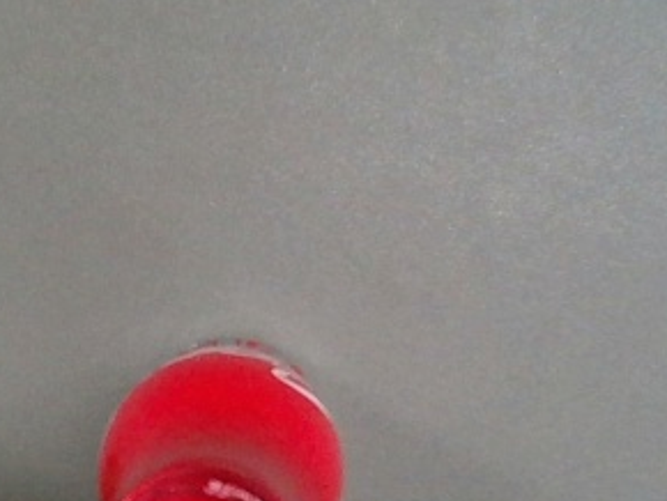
How far is the spot at pixel (654, 235) from the bottle at pixel (217, 444)? No need to be exact. Spell it out. eight inches
What depth does the camera see the bottle at pixel (217, 444) at? No need to be exact. Spell it out. five inches
Please report the distance between the lens and the spot at pixel (532, 159). No need to be exact. Spell it out. twelve inches
Tell me the distance from the camera to the spot at pixel (141, 256). No need to be exact. Spell it out. eleven inches
